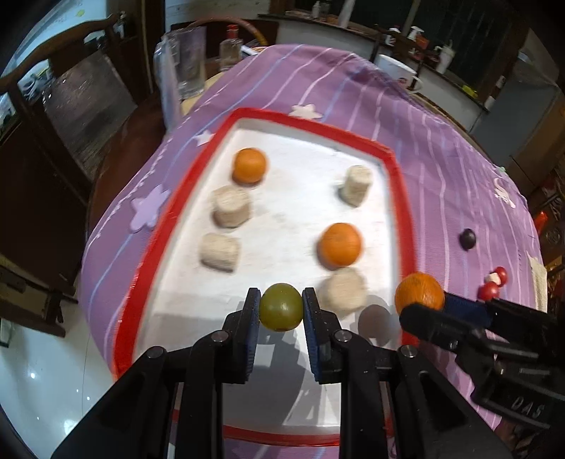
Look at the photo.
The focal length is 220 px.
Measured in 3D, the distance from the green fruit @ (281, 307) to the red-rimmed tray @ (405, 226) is 152 millimeters.
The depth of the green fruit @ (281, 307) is 107 millimeters.
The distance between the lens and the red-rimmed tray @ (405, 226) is 187 millimeters.
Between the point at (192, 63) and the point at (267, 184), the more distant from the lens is the point at (192, 63).
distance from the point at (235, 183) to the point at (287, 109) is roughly 173 millimeters
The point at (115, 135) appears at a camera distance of 266 millimeters.
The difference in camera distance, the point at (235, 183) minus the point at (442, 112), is -433 millimeters.
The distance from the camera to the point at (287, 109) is 289 millimeters.
